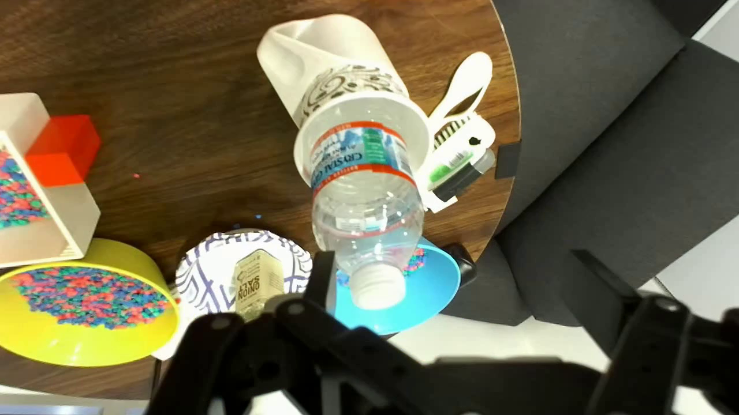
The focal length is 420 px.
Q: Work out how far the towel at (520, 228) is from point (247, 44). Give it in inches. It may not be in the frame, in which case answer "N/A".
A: N/A
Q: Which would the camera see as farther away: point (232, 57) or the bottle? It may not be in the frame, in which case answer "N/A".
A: point (232, 57)
